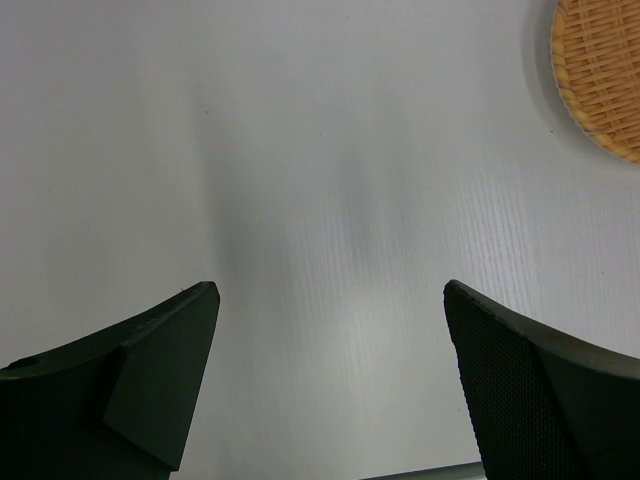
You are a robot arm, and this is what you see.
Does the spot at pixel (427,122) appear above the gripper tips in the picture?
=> yes
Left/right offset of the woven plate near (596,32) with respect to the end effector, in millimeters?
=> right by 188
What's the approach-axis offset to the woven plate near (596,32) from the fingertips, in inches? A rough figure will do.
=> 8
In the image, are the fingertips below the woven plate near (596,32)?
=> yes
